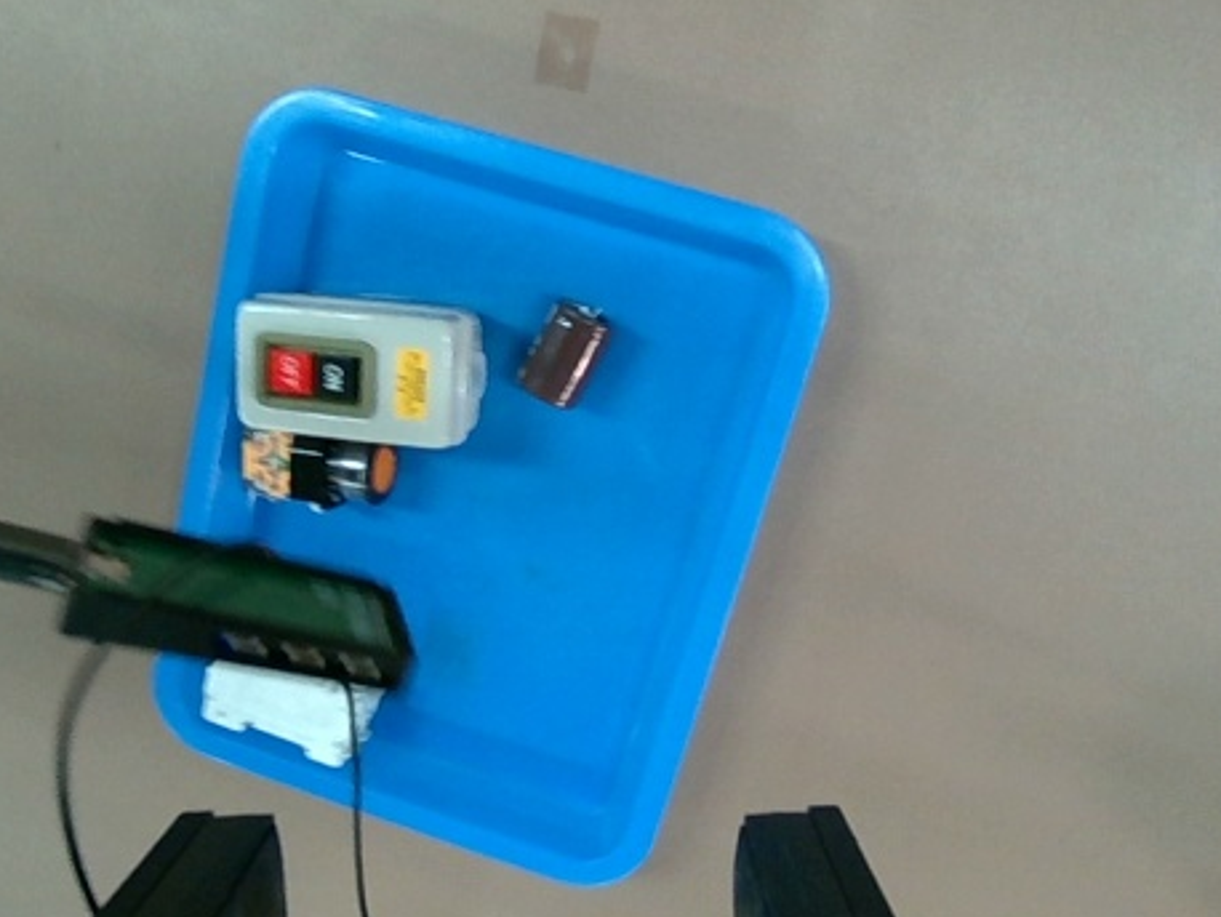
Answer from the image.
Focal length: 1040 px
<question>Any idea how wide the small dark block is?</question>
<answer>1.1 in</answer>
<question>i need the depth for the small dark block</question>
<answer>Roughly 17.7 in.</answer>
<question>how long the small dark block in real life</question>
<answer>I'd put the small dark block at 1.7 in.</answer>
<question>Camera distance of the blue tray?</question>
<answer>I'd say 17.9 in.</answer>
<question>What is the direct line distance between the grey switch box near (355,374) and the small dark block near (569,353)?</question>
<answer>They're about 3.6 in apart.</answer>
